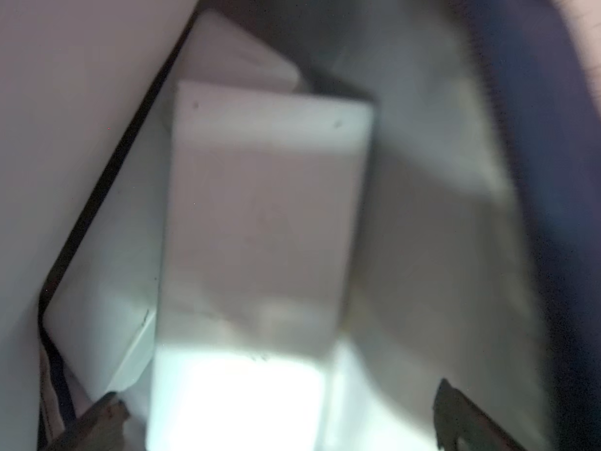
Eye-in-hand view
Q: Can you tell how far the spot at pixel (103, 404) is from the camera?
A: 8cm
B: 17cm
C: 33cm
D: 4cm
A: A
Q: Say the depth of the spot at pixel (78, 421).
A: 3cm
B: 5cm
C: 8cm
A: C
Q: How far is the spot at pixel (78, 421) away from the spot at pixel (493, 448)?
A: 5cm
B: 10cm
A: B
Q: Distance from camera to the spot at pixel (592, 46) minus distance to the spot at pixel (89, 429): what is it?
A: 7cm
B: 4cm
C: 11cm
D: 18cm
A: C
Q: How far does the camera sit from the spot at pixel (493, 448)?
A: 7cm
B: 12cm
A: A
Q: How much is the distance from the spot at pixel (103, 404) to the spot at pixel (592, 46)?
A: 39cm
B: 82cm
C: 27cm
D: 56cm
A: C
